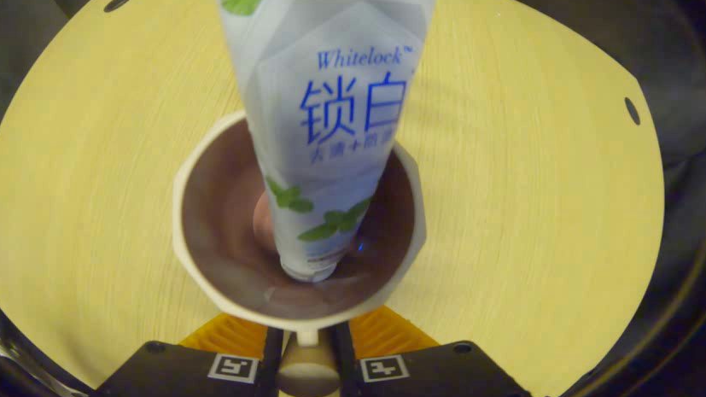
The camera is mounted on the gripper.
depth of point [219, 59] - 16.9 centimetres.
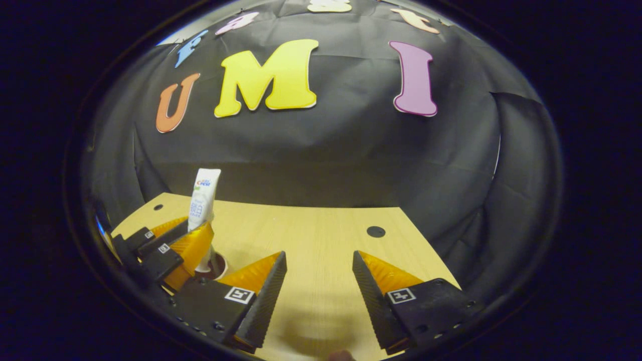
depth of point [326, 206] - 52.6 centimetres.
